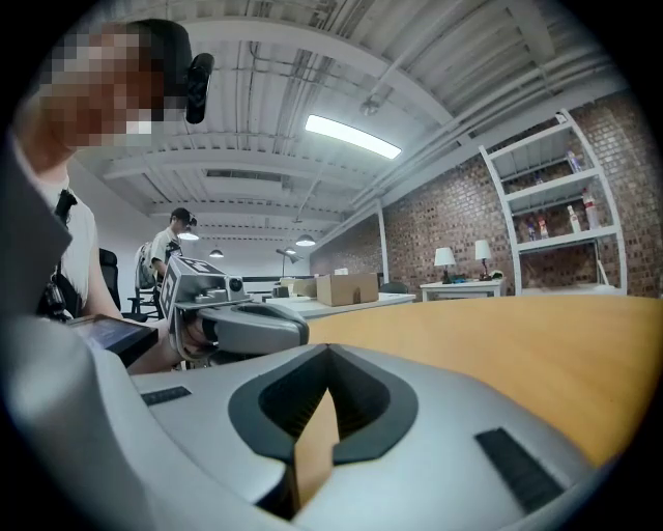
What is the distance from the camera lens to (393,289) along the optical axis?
216.1 cm

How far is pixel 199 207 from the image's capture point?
2.942 metres

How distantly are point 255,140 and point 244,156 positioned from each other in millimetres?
276

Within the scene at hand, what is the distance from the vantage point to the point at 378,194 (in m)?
2.939

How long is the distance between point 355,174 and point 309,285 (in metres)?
2.552

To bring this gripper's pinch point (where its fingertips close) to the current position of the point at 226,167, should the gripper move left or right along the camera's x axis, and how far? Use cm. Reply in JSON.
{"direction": "left", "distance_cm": 155.9}

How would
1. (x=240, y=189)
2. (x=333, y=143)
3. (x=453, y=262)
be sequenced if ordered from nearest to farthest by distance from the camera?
1. (x=453, y=262)
2. (x=333, y=143)
3. (x=240, y=189)

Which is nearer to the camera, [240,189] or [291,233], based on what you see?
[240,189]

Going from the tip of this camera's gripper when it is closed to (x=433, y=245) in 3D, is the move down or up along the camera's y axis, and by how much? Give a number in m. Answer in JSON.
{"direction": "up", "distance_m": 0.314}

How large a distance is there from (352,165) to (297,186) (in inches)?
47.08

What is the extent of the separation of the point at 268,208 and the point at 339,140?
238.9cm

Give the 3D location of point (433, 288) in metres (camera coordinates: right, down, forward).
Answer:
(1.027, 0.257, 1.378)

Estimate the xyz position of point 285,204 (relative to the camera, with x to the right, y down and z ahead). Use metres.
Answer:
(-1.126, -1.457, 3.679)

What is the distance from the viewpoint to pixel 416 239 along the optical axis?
2.301 meters

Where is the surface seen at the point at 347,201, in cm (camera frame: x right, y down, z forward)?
(40.2, -144.4, 350.7)

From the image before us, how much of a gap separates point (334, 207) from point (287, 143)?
2.224 metres

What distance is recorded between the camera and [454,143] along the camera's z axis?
1478 mm

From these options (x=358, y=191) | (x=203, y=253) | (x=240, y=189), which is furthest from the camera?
(x=203, y=253)

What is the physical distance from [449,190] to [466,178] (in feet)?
0.956

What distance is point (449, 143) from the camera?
1413 mm

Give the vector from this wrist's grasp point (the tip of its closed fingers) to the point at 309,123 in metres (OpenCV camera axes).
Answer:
(-0.195, -1.381, 1.081)

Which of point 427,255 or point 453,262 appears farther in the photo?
point 427,255

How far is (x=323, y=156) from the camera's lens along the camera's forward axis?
2.234m

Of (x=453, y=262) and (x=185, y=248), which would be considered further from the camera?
(x=185, y=248)

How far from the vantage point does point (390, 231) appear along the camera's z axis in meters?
2.838

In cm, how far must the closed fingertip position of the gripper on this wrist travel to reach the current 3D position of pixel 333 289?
50.8

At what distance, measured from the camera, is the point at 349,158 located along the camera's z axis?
7.510 feet
